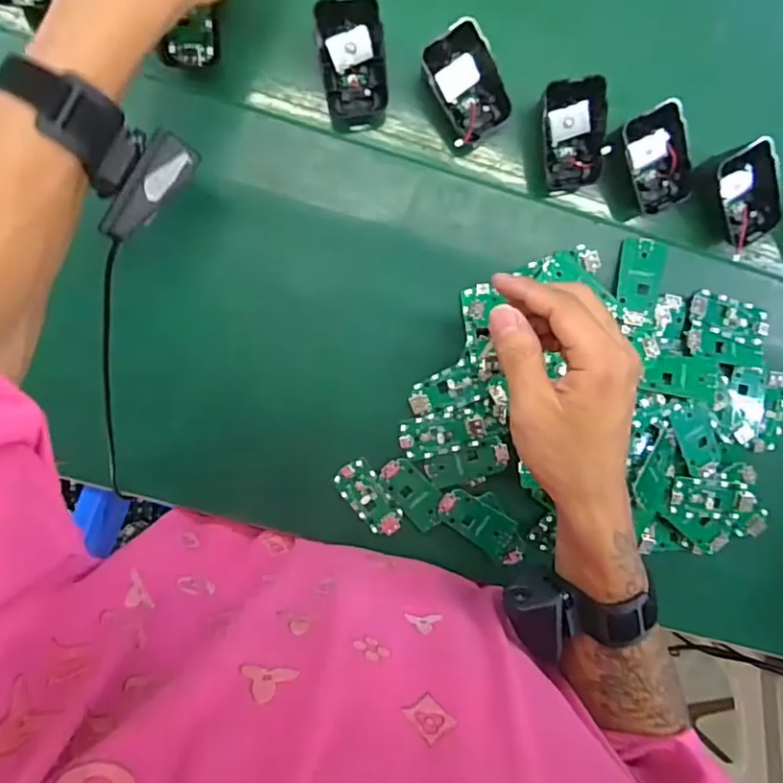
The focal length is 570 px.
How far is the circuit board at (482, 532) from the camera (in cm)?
45.3
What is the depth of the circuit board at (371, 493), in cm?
45.1
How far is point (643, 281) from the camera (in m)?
0.422
